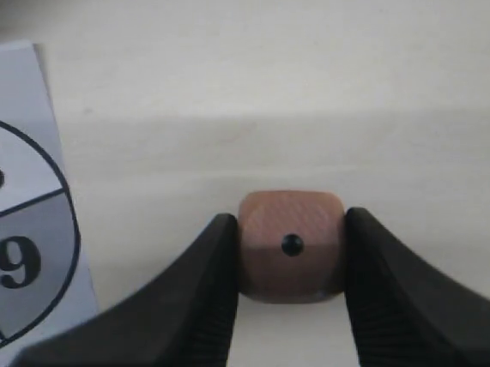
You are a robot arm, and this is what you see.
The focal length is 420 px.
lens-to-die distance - 11.0 cm.
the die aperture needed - 2.7 cm.
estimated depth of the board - 18.3 cm.
